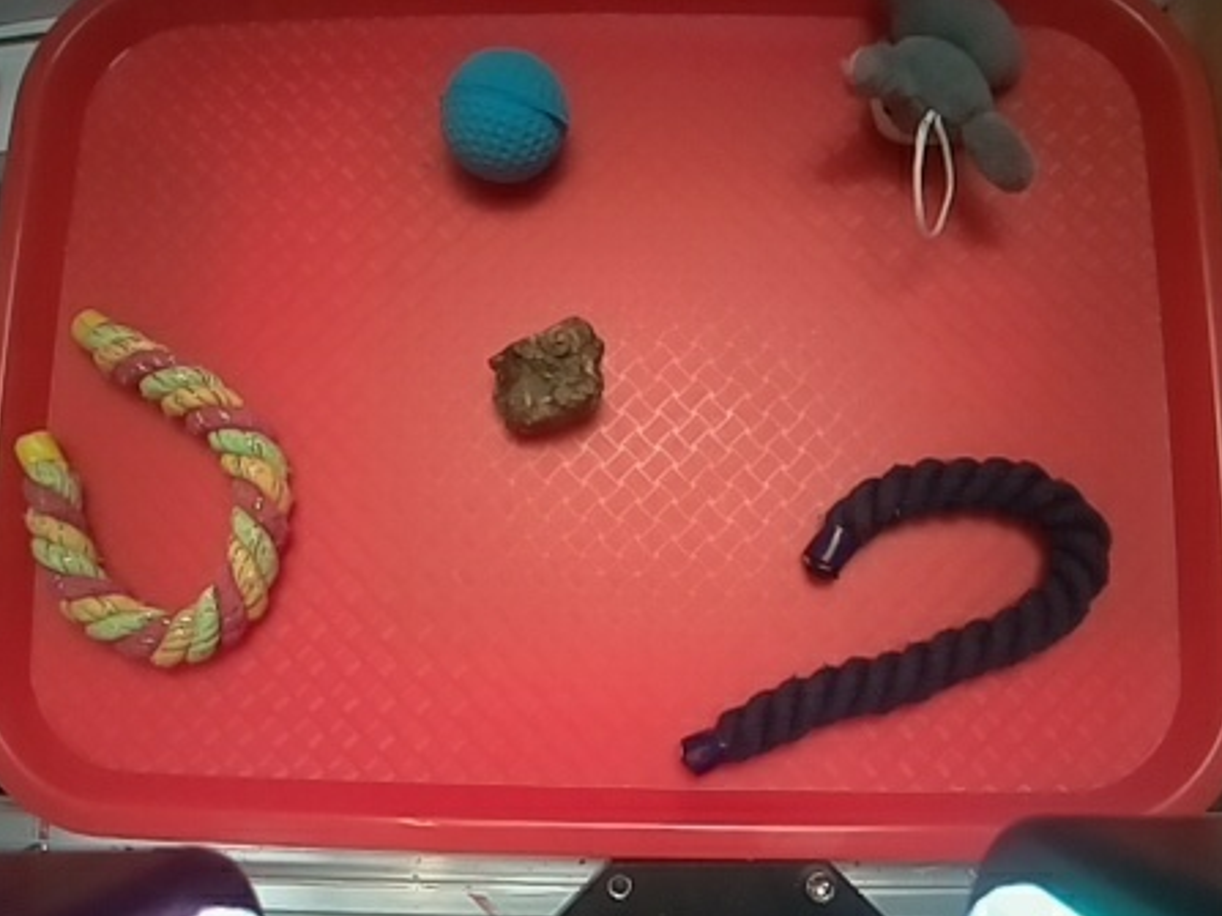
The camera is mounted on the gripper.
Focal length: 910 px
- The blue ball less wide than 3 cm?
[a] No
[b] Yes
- [a] No
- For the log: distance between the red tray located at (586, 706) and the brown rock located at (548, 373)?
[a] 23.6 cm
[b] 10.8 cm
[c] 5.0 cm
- [b] 10.8 cm
